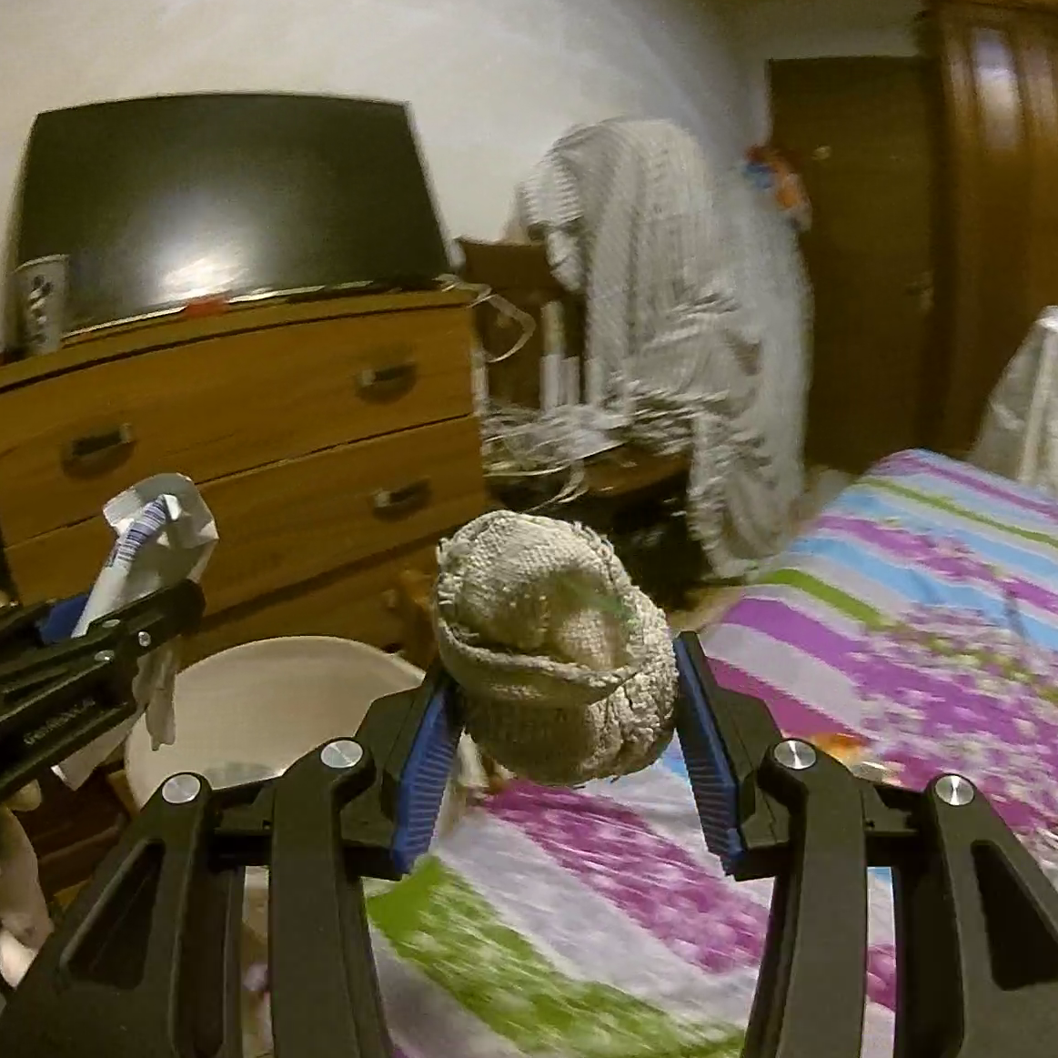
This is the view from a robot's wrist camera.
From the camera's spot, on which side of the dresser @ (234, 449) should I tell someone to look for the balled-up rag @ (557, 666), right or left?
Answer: right
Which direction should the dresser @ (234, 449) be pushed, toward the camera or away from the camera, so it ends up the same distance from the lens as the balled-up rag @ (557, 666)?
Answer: toward the camera
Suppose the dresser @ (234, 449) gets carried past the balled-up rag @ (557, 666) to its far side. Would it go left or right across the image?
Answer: right
